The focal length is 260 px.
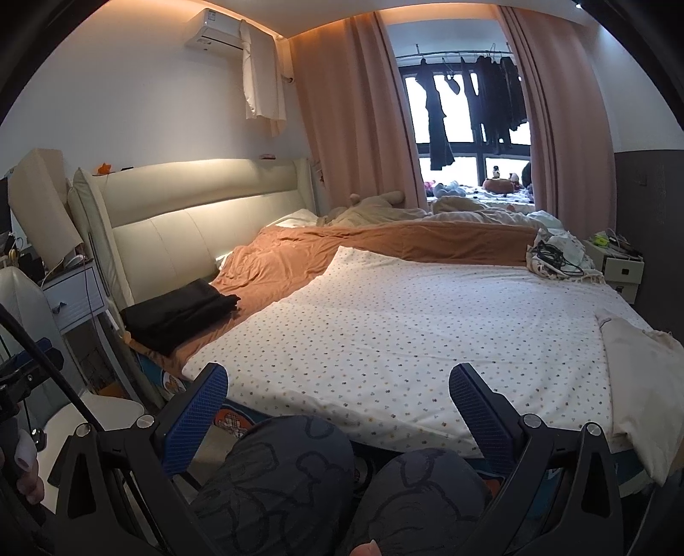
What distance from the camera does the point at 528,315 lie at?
58.6 cm

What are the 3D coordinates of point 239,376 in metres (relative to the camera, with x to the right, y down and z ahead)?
(-0.198, 0.173, 0.502)

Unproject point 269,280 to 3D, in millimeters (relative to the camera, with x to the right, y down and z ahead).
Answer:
(-285, -39, 1111)

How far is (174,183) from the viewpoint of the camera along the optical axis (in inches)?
40.38

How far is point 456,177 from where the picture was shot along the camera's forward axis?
7.355ft

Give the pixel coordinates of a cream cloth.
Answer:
(641, 384)

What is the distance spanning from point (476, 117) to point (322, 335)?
2556mm

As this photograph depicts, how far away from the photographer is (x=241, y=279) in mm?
1125

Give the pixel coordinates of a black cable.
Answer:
(556, 256)

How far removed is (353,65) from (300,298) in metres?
1.746

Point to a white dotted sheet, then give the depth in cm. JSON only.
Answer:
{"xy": [410, 337], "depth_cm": 58.7}

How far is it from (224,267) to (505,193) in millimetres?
2308

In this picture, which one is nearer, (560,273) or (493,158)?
(560,273)

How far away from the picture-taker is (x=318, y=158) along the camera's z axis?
1802 millimetres

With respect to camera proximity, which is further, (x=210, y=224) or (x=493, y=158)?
(x=493, y=158)

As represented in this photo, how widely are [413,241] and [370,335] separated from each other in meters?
0.719

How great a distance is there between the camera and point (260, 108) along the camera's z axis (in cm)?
134.6

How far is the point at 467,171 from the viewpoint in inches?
86.68

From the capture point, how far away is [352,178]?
70.52 inches

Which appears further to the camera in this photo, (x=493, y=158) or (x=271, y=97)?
(x=493, y=158)
